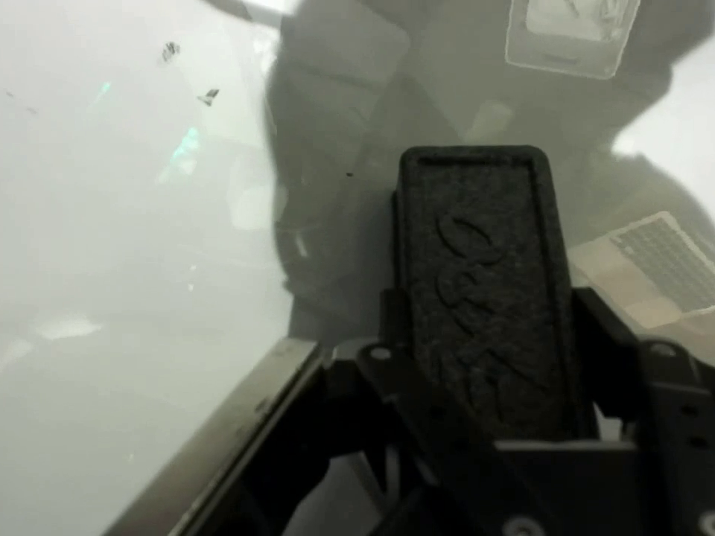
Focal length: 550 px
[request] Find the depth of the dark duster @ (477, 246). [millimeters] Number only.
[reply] 159
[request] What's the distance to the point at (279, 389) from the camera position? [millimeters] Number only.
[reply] 109
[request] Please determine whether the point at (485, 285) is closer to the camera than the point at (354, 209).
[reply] yes
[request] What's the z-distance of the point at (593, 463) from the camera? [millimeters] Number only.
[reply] 89
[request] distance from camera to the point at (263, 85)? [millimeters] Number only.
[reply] 204
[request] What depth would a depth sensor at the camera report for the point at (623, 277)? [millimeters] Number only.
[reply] 189
